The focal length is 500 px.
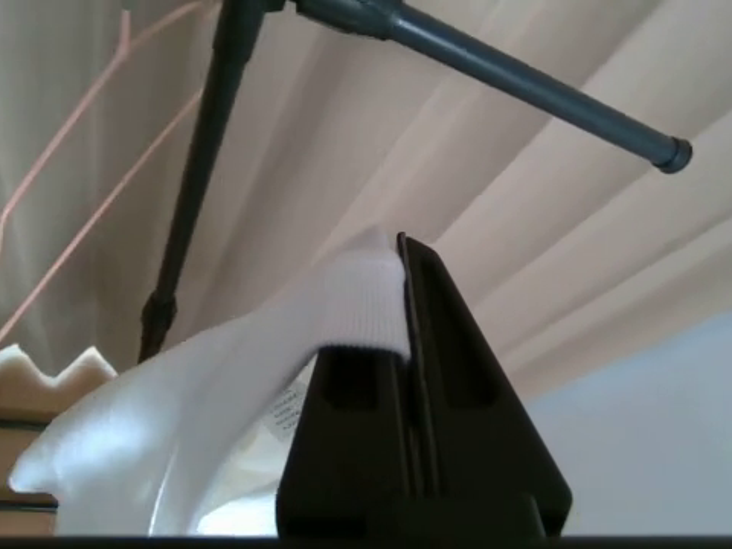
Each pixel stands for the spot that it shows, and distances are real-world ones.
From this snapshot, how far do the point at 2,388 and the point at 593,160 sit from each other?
1.236m

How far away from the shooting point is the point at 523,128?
0.592 meters

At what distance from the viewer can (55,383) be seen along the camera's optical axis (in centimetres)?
110.7

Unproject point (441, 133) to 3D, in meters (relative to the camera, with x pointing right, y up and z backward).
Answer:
(0.091, 0.171, -0.596)

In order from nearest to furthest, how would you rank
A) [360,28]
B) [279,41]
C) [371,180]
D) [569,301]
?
1. [360,28]
2. [279,41]
3. [371,180]
4. [569,301]

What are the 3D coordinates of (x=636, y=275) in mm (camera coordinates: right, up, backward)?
(472, -1, -864)

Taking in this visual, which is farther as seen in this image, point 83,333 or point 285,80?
point 83,333

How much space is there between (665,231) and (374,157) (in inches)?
18.82

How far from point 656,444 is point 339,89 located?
36.40 inches

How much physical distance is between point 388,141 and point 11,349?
1023 mm

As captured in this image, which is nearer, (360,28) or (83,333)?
(360,28)

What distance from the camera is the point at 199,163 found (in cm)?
33.2

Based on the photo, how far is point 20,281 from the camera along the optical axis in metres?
0.853

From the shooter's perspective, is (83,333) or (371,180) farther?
(83,333)

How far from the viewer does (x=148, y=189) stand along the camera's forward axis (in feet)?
2.212

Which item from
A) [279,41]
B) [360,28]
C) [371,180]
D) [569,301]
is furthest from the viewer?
[569,301]

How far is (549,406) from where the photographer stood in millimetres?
1215

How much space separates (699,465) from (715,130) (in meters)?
0.645

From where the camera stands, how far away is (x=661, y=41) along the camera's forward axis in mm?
491

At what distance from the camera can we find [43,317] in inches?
38.16

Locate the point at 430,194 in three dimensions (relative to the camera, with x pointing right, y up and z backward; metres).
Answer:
(0.090, 0.112, -0.689)

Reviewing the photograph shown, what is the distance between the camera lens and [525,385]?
1234 mm

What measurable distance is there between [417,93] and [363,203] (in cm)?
19.9
